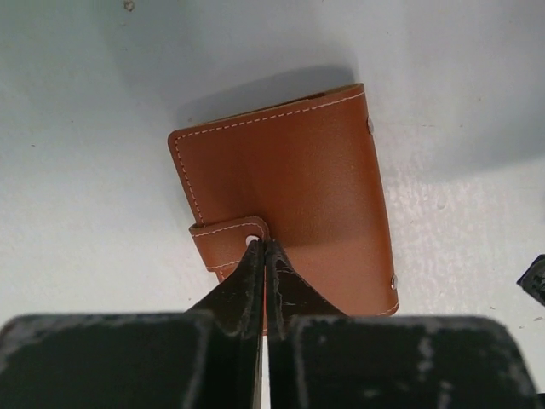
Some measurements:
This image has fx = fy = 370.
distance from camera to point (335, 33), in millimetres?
Roughly 136 mm.
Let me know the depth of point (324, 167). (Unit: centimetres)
14.1 cm.
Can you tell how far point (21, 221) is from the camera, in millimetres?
Somewhere near 174 mm.
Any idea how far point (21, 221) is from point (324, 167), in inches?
About 5.8 in apart.
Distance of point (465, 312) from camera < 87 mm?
no
